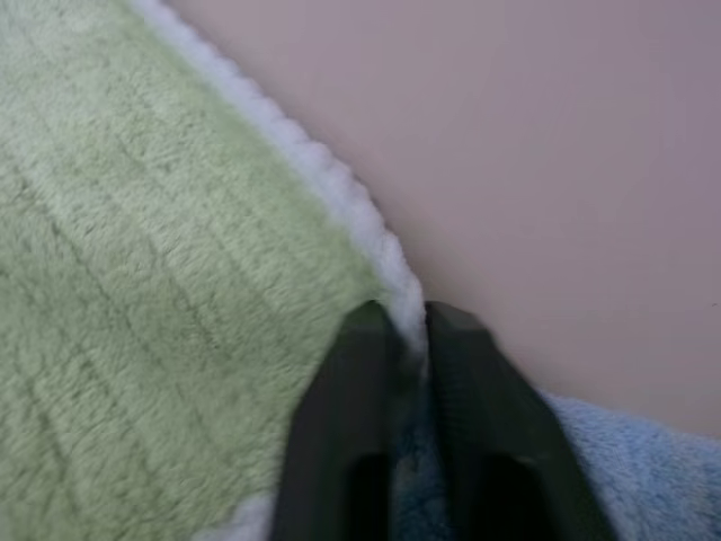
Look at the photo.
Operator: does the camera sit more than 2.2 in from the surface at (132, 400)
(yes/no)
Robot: Yes.
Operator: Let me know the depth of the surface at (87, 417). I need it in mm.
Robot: Approx. 82 mm.
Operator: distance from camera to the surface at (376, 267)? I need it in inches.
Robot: Approx. 3.7 in.
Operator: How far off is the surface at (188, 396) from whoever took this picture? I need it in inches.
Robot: Approx. 3.4 in.
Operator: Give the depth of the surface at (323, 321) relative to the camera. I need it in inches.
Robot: Approx. 3.6 in.
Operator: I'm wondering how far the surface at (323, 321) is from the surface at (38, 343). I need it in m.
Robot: Approx. 0.058 m.
